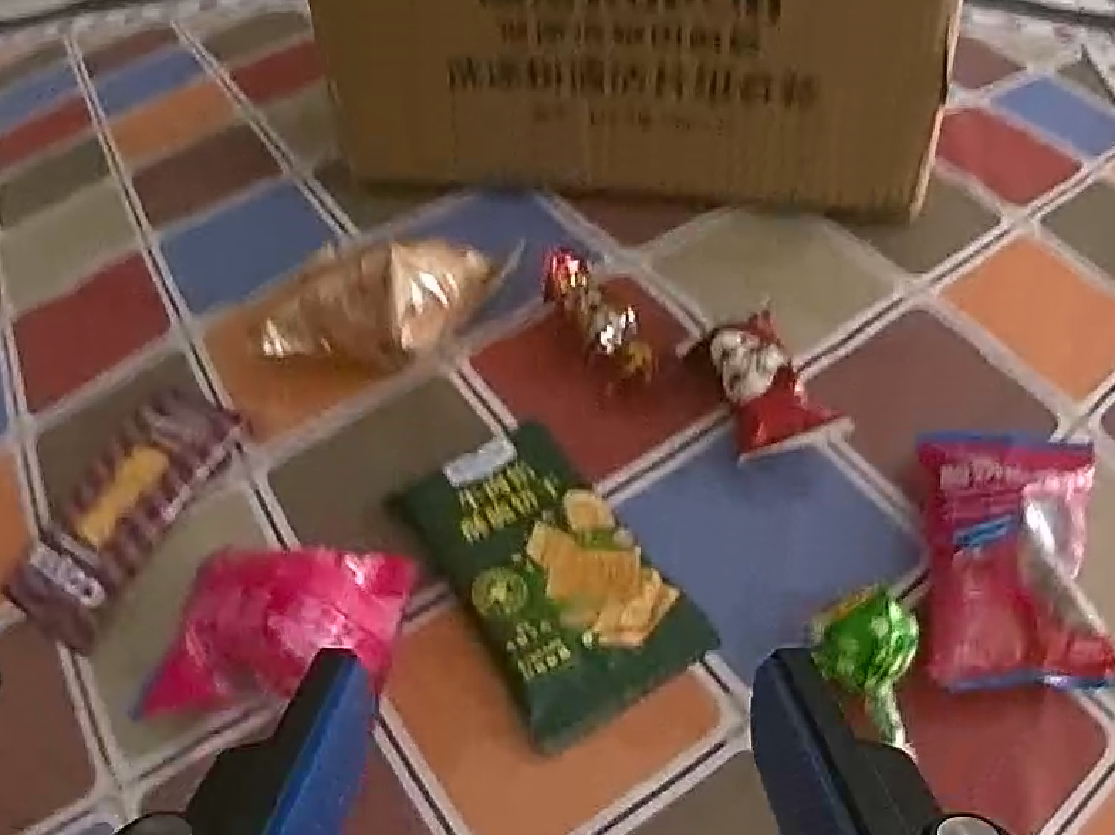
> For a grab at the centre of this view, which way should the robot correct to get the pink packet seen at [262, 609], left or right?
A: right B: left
B
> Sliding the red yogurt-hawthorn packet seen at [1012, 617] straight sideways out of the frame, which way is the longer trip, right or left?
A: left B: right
A
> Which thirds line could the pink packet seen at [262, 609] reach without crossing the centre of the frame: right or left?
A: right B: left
B
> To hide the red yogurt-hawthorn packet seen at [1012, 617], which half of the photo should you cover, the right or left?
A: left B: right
B
